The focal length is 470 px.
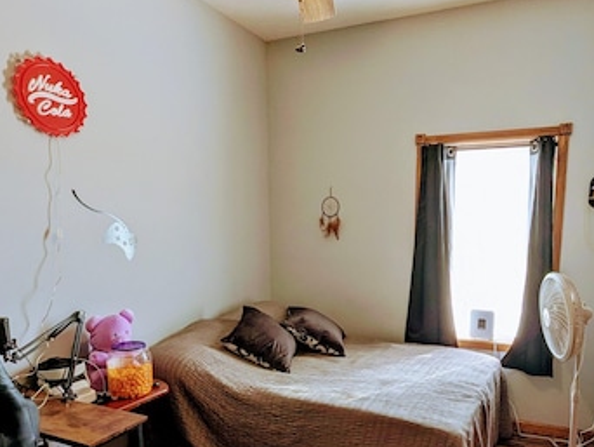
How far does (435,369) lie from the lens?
2628 mm

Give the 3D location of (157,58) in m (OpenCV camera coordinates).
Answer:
(-0.77, -0.90, 2.98)

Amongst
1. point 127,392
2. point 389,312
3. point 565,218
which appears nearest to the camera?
point 127,392

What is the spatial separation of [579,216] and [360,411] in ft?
6.42

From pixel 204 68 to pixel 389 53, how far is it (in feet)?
4.23

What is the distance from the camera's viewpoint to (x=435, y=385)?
92.3 inches

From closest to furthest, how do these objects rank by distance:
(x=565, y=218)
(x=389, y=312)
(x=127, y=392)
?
(x=127, y=392)
(x=565, y=218)
(x=389, y=312)

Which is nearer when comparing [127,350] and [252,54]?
[127,350]

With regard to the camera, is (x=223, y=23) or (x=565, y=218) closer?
(x=565, y=218)

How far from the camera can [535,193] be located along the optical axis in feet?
9.76

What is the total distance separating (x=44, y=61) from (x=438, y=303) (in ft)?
8.61

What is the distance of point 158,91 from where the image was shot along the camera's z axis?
2.97 m

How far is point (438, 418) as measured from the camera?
1945 mm

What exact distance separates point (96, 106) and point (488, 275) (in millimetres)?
2610

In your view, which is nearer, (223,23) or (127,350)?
(127,350)

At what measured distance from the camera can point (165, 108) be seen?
119 inches

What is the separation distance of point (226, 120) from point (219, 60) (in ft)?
1.27

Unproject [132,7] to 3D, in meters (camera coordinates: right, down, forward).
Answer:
(-0.85, -1.11, 2.85)

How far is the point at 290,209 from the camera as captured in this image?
12.7ft

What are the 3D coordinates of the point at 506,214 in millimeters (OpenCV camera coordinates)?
(1463, -48, 3149)

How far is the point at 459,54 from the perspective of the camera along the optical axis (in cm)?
328

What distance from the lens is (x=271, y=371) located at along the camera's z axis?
8.68ft

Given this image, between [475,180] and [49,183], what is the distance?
2.57 m
